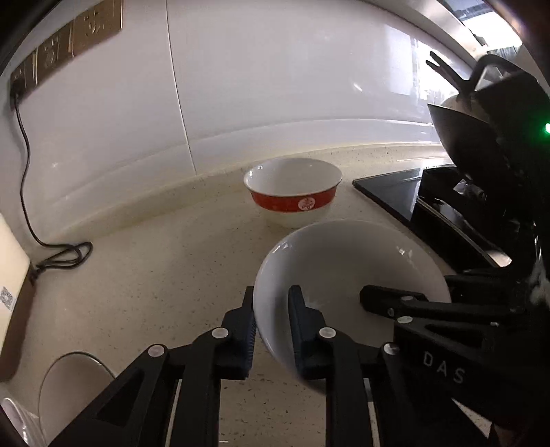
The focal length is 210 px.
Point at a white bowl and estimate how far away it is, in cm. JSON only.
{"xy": [287, 200], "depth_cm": 21.7}
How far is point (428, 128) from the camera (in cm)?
45.0
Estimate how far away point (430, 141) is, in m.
0.478
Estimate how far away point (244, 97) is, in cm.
30.2
